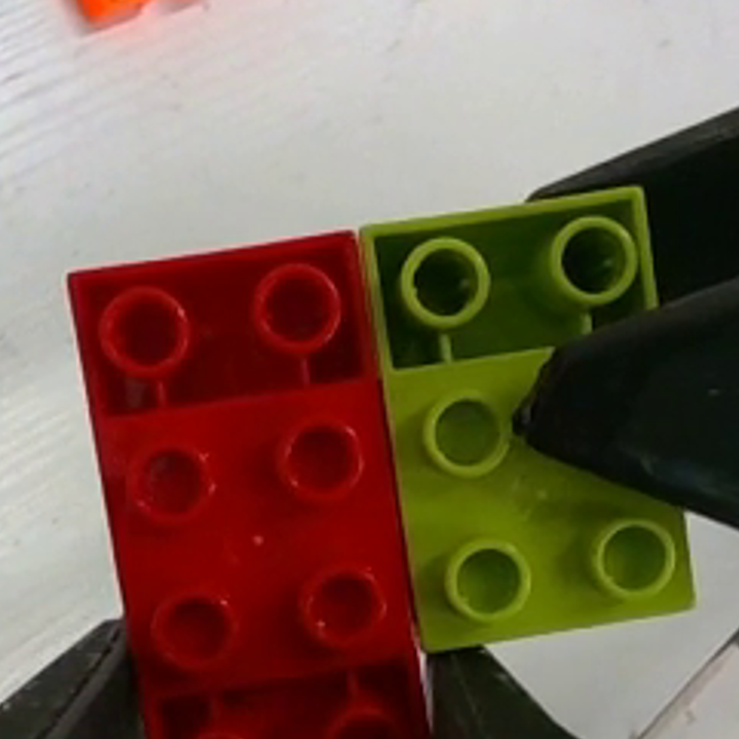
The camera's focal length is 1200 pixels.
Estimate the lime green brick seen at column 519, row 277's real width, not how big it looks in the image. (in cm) The lime green brick seen at column 519, row 277: about 1.6 centimetres.
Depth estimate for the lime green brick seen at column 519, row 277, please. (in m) 0.135 metres.
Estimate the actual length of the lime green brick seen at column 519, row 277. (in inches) 1.2 inches end to end.
